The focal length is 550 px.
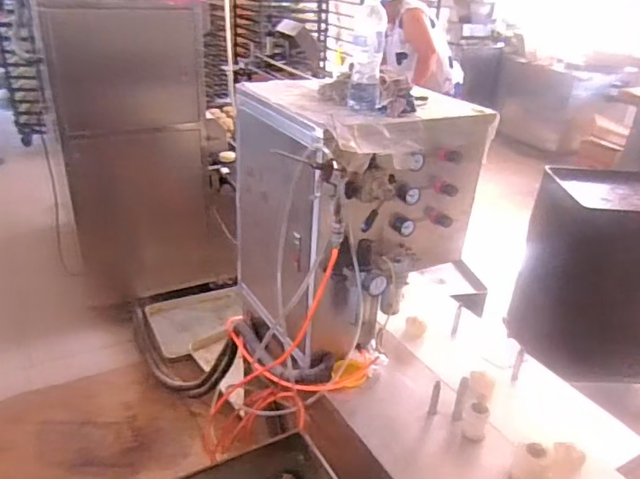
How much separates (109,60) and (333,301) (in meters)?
1.563

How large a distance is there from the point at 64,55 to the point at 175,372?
54.23 inches

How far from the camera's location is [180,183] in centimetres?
266.3

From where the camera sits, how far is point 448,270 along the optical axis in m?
2.664

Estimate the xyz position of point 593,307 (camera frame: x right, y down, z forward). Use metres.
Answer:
(1.077, 0.266, 2.144)

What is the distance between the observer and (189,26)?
2199 millimetres

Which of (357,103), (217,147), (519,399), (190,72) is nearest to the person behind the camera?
(357,103)

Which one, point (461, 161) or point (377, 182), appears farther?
point (461, 161)

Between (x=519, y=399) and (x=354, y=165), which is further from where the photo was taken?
(x=519, y=399)

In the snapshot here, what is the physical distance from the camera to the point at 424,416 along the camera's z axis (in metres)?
1.179

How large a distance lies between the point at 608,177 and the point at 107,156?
7.008 feet

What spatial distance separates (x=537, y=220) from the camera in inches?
89.91

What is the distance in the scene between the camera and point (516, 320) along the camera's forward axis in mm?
2476

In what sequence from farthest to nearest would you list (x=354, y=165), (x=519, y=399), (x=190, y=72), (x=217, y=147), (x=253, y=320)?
(x=217, y=147) > (x=190, y=72) > (x=253, y=320) > (x=519, y=399) > (x=354, y=165)

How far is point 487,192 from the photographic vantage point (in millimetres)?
2736

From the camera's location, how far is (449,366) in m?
1.373

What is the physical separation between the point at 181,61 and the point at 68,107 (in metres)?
0.506

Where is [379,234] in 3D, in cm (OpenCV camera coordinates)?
(13.5, -1.3, 124.7)

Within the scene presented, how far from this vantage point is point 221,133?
2572 mm

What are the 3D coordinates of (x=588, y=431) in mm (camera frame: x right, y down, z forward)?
(598, 428, 1212)

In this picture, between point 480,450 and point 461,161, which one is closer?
point 480,450

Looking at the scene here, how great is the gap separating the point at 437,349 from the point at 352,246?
47.7cm

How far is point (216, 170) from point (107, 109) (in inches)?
22.39
